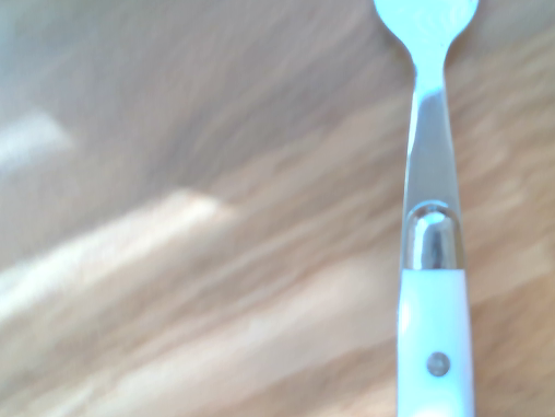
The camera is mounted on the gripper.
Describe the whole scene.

A piece of cutlery, possibly a fork or spoon, lies on a brown wood-grain surface at the right side of the photo, with its head cut off at the top edge. It has a shiny metal neck and a pale white handle with a round rivet. Bright patches of light fall across the left side, and the image is somewhat blurry.

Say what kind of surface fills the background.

It is a brown surface with a wood-grain look.

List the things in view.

A utensil and a wooden surface

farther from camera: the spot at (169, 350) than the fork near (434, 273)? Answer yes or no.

yes

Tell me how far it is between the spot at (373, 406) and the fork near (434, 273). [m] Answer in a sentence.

The real-world distance between the spot at (373, 406) and the fork near (434, 273) is approximately 0.038 meters.

